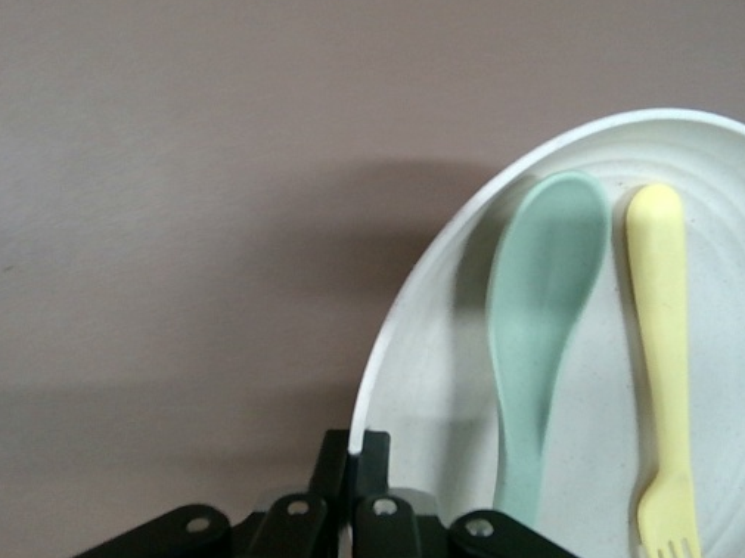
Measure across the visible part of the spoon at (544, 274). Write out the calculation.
Actual size ≈ 9.4 cm
Opposite edges: (498, 451), (572, 172)
Apparent size = sqrt((572 - 498)^2 + (451 - 172)^2) = 289 px
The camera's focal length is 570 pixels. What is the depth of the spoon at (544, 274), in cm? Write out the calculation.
Depth = focal length * actual size / apparent size = 570 * 9.4 / 289 = 18.5 cm
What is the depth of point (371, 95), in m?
0.244
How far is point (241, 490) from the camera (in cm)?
24.8
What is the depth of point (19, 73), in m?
0.222
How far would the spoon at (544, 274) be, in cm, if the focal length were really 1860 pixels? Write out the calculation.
Depth = focal length * actual size / apparent size = 1860 * 9.4 / 289 = 60.5 cm
